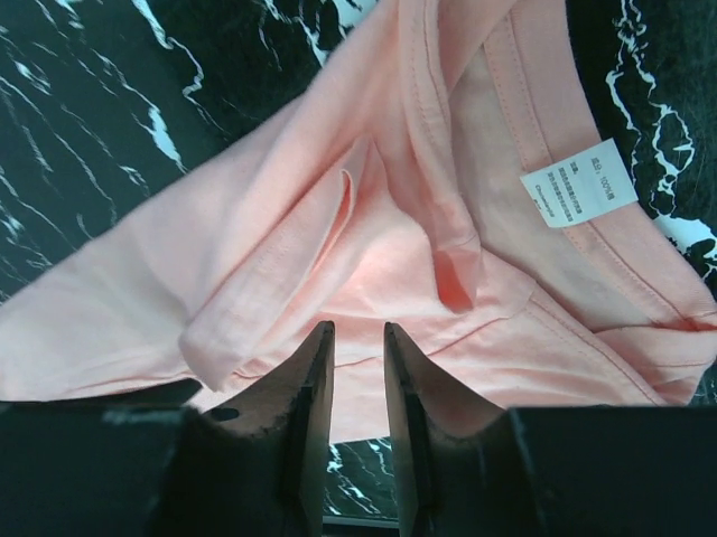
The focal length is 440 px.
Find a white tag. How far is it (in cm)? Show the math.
Position in the image: (586, 185)
Edges: (567, 159), (592, 217)
Span in the image = √((592 − 567)² + (217 − 159)²) = 63 px
Physical span ≈ 2.3 cm
Depth = focal length × physical span ÷ span in the image = 440 × 2.3 ÷ 63 = 16.1 cm
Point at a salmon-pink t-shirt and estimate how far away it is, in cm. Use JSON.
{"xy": [374, 206], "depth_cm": 17.7}
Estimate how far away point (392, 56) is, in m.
0.154
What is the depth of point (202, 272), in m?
0.244
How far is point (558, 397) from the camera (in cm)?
23.1
